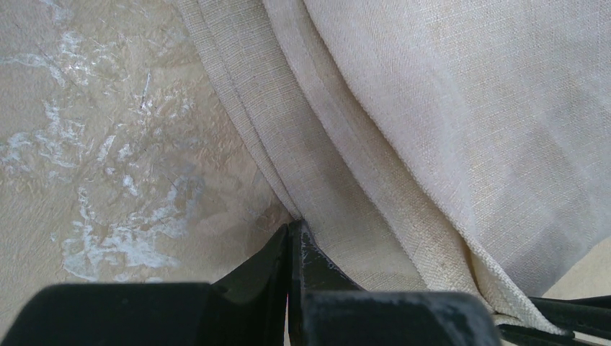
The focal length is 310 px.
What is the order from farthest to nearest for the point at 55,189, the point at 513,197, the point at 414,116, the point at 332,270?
the point at 513,197 > the point at 414,116 > the point at 55,189 > the point at 332,270

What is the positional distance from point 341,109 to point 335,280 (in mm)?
81

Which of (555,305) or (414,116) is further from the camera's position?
(414,116)

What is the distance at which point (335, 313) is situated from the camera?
0.106 ft

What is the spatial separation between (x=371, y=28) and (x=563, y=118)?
4.83 inches

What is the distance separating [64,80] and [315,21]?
10.0 cm

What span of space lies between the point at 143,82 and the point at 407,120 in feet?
0.38

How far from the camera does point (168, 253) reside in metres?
0.14

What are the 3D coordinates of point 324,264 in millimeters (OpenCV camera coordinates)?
(4, 27, 95)

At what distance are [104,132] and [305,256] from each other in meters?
0.09

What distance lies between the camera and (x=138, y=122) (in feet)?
0.41

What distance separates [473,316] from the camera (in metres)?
0.03

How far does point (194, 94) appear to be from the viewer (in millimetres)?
127

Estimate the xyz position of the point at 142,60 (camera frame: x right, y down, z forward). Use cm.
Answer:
(-6.6, -4.5, 12.0)

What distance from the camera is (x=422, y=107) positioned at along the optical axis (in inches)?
5.87

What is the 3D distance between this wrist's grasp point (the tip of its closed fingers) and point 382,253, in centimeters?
5.0

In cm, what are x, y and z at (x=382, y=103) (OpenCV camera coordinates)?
(3.3, -3.3, 14.1)

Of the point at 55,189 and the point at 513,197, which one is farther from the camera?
the point at 513,197

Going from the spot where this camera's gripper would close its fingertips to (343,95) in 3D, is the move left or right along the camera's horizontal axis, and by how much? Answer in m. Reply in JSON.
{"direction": "right", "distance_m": 0.023}

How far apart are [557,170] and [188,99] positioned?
20.0cm

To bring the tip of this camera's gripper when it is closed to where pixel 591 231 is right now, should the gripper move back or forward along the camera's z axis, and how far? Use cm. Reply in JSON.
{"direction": "forward", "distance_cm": 4.2}

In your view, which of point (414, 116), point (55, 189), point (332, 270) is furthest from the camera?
point (414, 116)

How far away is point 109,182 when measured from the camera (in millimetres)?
127

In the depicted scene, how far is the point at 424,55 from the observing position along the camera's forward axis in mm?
144

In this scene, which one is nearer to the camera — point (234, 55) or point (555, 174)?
point (234, 55)

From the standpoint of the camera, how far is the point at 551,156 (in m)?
0.17

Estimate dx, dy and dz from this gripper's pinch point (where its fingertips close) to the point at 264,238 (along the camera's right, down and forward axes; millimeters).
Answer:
(-14, 5, 1)
